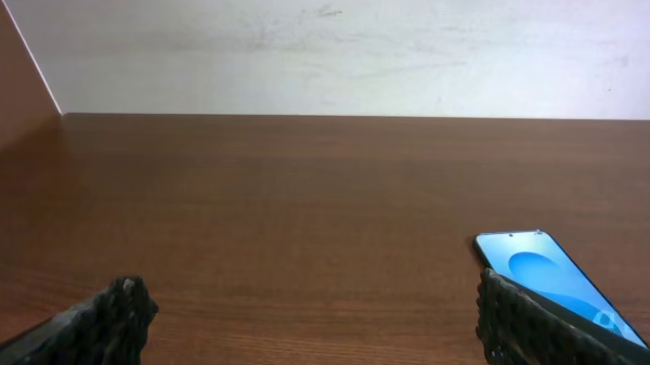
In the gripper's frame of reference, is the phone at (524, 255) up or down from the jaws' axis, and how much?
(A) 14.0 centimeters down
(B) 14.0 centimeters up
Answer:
A
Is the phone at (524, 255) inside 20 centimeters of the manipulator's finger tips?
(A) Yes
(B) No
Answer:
B
